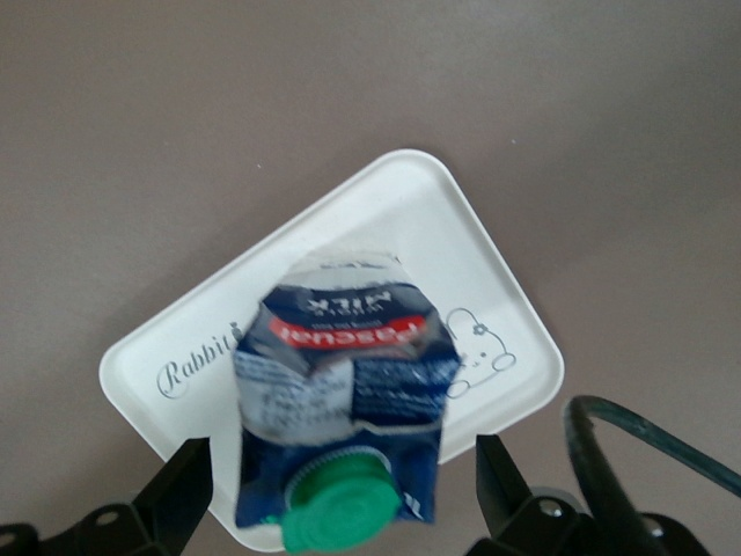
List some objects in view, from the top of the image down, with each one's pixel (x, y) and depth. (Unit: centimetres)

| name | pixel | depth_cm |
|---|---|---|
| blue milk carton | [345, 370] | 14.6 |
| white plastic tray | [170, 378] | 34.6 |

